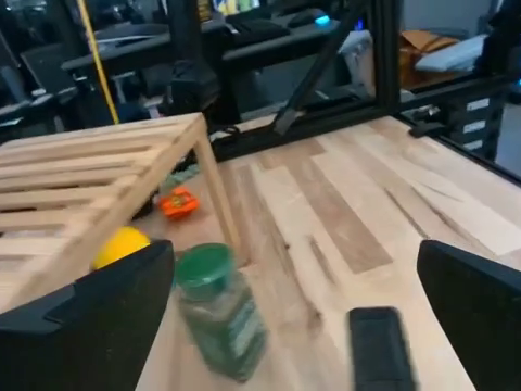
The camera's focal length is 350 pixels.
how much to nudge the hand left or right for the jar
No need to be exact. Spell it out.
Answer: left thirty-six millimetres
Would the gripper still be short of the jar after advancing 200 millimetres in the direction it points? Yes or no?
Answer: no
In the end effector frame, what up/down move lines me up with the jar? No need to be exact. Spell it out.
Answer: down ninety-six millimetres
